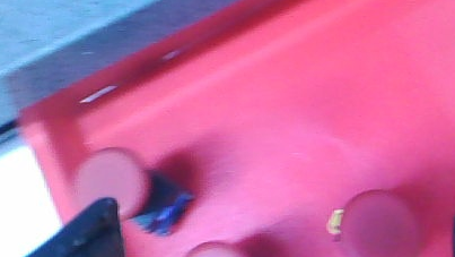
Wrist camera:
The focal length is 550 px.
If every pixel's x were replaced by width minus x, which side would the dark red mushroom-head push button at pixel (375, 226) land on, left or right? left
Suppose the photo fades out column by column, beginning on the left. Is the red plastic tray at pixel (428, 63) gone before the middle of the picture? no
